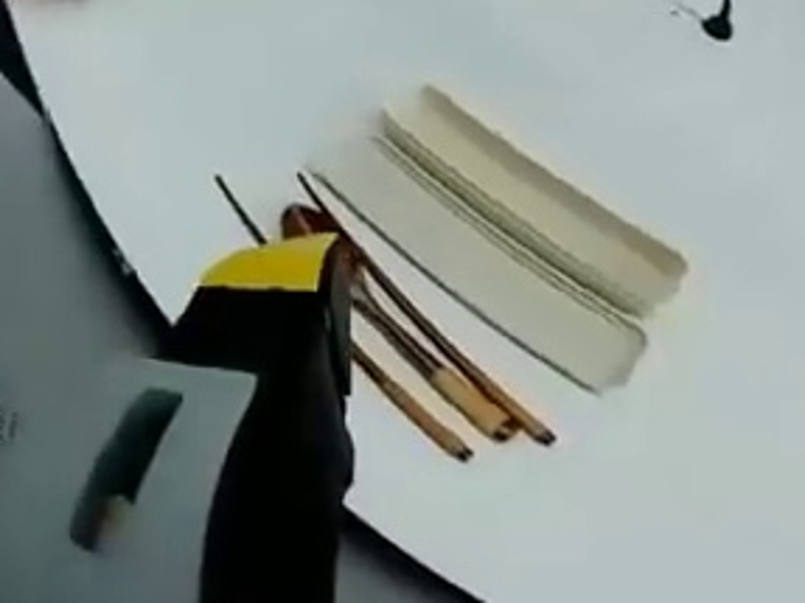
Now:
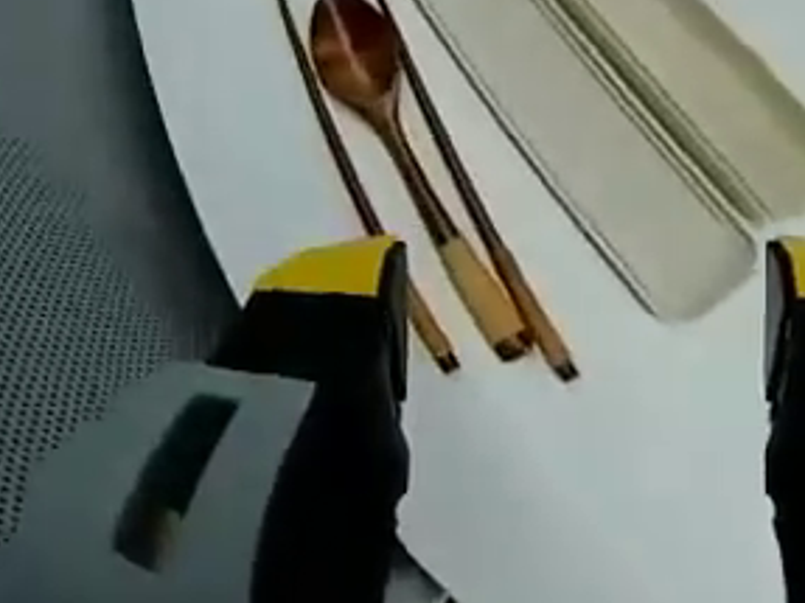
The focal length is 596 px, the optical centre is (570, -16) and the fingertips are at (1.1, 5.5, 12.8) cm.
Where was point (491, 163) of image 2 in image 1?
[443, 313]
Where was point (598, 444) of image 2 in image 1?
[573, 485]
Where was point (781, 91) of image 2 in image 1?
[628, 226]
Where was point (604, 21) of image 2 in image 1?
[491, 198]
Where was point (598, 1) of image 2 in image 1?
[484, 185]
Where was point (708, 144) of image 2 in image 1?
[587, 269]
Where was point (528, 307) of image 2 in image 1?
[505, 402]
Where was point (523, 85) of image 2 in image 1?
[445, 254]
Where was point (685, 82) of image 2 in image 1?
[559, 232]
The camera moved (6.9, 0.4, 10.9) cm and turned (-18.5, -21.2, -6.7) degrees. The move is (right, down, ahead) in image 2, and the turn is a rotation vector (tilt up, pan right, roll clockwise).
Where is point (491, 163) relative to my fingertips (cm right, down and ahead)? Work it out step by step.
In image 1: (443, 313)
Lens distortion: too large to triangulate
Depth by eye ~ 25.1 cm
Right of the camera ~ -3.5 cm
Down from the camera ~ 7.9 cm
From the fingertips = (right, down, depth) - fingertips = (-3.5, 7.9, 25.1) - (1.1, 5.5, 12.8) = (-4.6, 2.4, 12.3) cm
Between the fingers? no
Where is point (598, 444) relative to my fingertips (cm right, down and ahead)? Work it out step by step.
In image 1: (573, 485)
Lens distortion: too large to triangulate
Depth by eye ~ 18.1 cm
Right of the camera ~ 1.1 cm
Down from the camera ~ 18.0 cm
From the fingertips = (right, down, depth) - fingertips = (1.1, 18.0, 18.1) - (1.1, 5.5, 12.8) = (0.0, 12.5, 5.3) cm
Between the fingers? no
